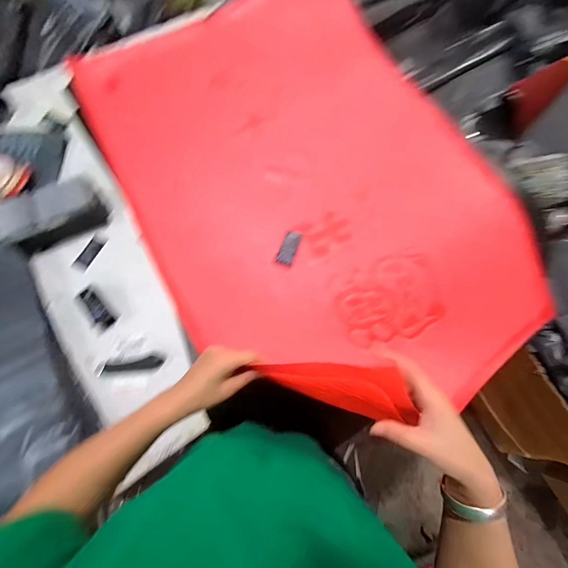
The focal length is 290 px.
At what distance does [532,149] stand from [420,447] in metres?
1.126

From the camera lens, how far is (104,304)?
0.667 meters

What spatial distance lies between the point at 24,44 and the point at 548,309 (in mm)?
2118

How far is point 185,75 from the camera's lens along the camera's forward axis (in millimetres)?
731

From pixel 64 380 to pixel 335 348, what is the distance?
0.576 meters

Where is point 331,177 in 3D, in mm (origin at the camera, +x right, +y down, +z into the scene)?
(114, -255, 679)

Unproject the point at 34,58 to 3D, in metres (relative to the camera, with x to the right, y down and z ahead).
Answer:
(-1.104, -1.000, 1.260)

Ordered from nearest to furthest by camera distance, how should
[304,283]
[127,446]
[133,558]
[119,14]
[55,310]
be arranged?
[133,558] < [127,446] < [304,283] < [55,310] < [119,14]

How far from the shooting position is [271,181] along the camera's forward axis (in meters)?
0.670

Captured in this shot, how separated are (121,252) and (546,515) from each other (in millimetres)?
1967

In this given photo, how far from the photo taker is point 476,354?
59.2cm

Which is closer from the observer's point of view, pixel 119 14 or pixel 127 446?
pixel 127 446

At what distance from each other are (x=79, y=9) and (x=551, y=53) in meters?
1.908

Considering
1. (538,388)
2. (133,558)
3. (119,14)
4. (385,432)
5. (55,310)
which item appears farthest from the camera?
(119,14)

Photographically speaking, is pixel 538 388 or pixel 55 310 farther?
pixel 538 388

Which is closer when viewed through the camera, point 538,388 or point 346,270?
point 346,270

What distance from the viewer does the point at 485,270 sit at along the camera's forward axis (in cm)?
59.4

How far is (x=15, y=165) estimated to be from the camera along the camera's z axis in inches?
28.91

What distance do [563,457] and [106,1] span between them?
2318mm

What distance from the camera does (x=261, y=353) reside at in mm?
552

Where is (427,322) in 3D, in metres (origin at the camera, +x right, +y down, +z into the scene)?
(0.297, 0.079, 0.591)

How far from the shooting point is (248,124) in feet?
2.179

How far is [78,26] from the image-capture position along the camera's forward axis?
1317mm
